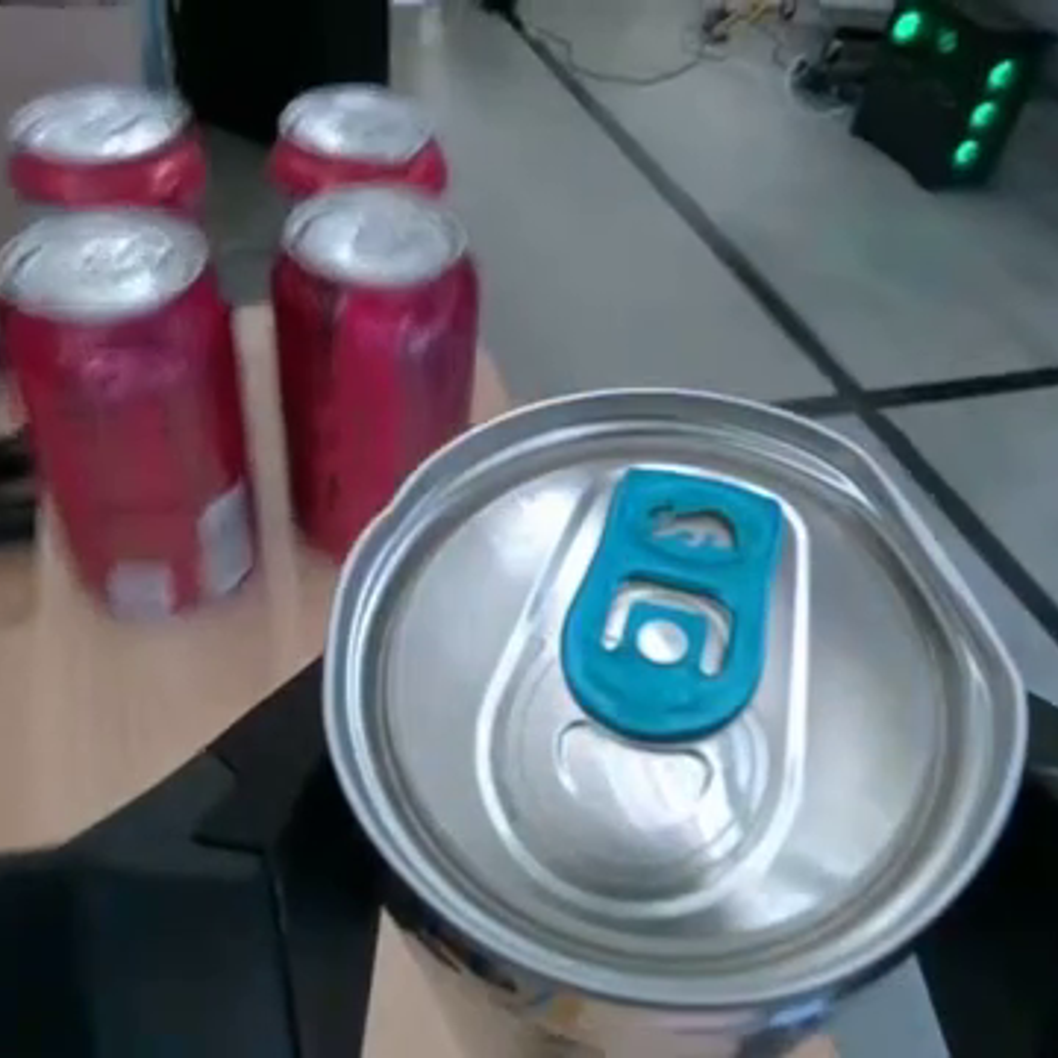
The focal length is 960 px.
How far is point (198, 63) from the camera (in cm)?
248.1
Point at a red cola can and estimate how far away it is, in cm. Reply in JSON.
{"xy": [354, 130], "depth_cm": 34.2}
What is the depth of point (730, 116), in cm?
329.9
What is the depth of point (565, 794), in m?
0.08
